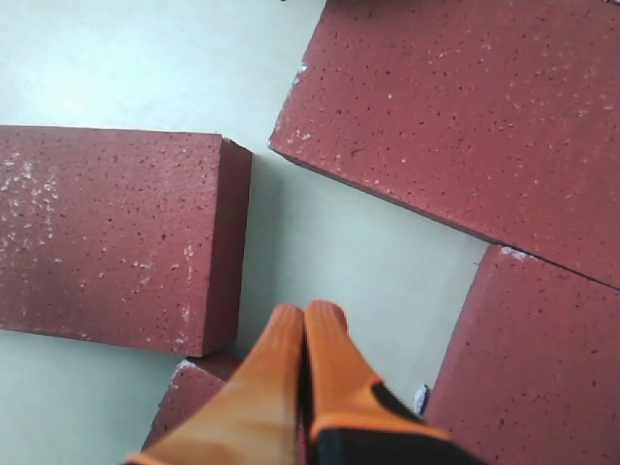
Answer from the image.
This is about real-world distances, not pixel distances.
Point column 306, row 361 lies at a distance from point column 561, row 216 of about 16.9 centimeters.
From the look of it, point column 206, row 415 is 7.0 centimeters from the camera.
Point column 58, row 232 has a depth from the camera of 26.9 centimeters.
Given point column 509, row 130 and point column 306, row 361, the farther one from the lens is point column 509, row 130.
